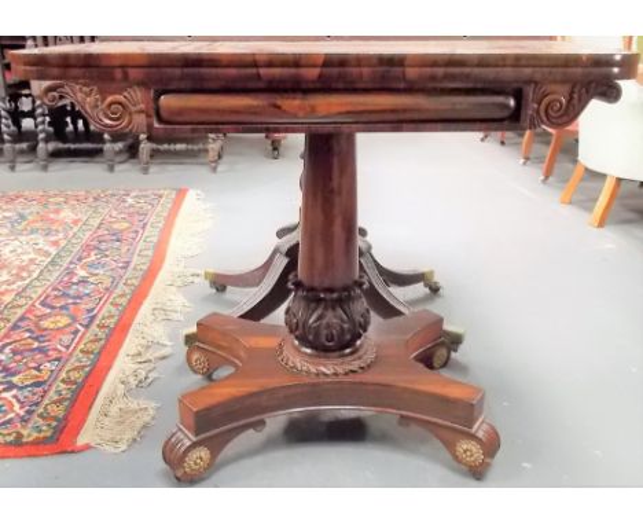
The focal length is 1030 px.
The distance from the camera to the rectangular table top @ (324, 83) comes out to 4.6 ft.
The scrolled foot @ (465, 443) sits 5.5 ft from the camera.
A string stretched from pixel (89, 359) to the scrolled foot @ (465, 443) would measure 2.6 ft.
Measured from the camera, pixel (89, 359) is 6.6 ft away.
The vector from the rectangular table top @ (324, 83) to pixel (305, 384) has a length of 1.8 ft.
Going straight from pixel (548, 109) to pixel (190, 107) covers 1.7 ft.
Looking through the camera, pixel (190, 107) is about 4.7 ft away.
